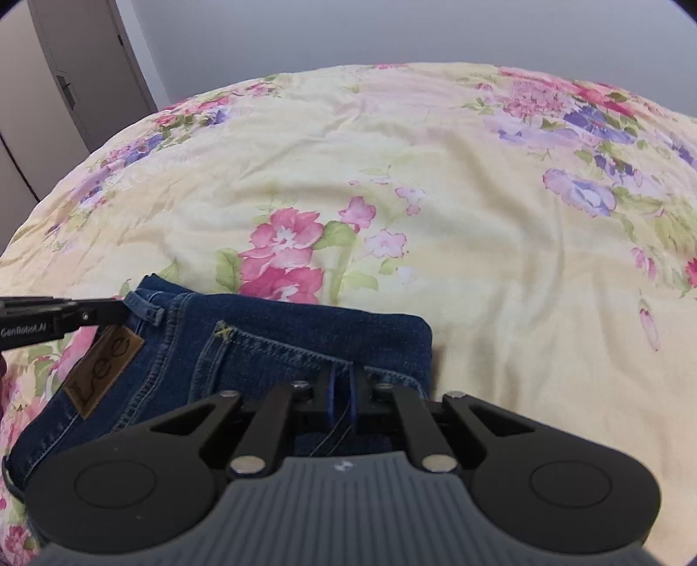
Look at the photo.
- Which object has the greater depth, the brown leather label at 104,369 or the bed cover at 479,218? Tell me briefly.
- I think the bed cover.
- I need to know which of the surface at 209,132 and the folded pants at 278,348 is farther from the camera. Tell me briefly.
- The surface at 209,132 is further away.
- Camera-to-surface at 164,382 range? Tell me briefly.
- That's 16.8 centimetres.
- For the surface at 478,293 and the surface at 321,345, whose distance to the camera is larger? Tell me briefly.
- The surface at 478,293 is deeper.
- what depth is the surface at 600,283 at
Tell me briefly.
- It's 17.8 centimetres away.
